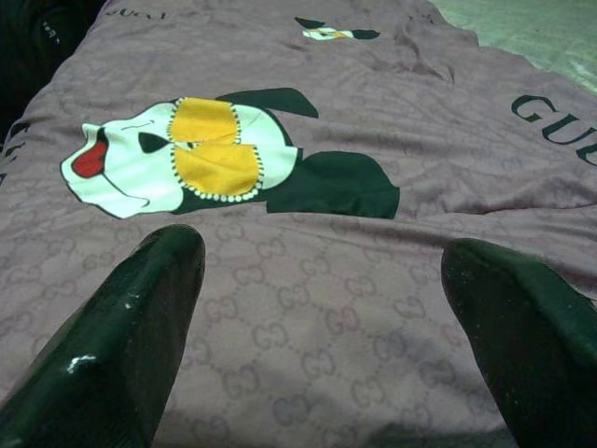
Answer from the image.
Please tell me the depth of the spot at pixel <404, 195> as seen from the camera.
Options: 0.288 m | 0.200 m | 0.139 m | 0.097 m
0.288 m
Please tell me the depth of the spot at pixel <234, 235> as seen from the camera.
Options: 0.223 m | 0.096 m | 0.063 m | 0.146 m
0.223 m
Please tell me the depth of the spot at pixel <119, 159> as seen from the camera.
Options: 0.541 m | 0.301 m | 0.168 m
0.301 m
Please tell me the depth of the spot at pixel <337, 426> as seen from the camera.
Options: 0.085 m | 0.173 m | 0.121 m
0.173 m
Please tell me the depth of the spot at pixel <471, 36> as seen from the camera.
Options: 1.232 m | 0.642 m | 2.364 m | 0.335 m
0.642 m
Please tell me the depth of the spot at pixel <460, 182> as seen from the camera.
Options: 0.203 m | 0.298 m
0.298 m
